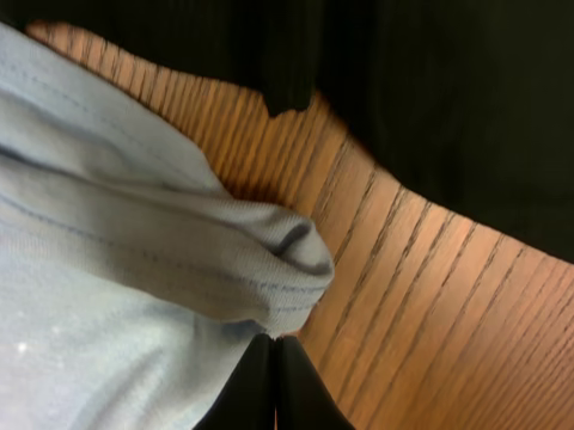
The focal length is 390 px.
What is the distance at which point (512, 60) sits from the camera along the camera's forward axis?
0.377 feet

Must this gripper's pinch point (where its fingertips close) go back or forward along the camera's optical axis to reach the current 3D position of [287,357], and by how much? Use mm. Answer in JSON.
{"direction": "back", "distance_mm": 17}

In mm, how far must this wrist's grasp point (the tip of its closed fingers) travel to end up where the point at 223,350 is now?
47

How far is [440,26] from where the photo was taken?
108 millimetres

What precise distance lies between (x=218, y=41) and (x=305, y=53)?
1.15 inches

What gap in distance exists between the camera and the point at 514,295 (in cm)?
14.7

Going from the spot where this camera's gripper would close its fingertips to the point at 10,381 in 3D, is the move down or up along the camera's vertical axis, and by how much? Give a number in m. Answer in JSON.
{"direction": "down", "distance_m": 0.024}

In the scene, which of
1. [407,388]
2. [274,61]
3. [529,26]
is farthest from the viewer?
[407,388]

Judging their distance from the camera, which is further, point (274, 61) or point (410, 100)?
point (410, 100)

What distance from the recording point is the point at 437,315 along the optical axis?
147 millimetres

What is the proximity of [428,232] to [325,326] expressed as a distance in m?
0.050

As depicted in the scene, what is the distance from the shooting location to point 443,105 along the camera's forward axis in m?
0.116

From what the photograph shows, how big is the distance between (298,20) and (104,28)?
55 millimetres

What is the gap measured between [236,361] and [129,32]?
0.109 meters

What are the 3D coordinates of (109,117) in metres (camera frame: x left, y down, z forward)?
(0.051, -0.028, 0.108)

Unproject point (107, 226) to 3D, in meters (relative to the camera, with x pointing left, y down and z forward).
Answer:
(0.054, 0.003, 0.115)

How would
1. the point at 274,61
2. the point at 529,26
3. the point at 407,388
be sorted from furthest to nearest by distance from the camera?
the point at 407,388 > the point at 529,26 > the point at 274,61

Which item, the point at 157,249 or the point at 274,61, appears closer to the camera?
the point at 274,61

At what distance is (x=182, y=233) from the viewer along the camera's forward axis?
117 millimetres

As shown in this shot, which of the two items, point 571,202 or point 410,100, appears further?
point 571,202

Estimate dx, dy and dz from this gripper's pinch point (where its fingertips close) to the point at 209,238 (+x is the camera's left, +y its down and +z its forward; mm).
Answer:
(20, -27, 23)

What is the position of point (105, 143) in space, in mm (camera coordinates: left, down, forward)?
(53, -21, 111)

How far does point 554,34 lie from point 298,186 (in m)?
0.086

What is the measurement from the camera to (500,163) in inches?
4.93

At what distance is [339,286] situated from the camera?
0.453 ft

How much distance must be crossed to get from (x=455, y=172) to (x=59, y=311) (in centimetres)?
13.6

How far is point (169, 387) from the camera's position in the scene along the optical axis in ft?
0.458
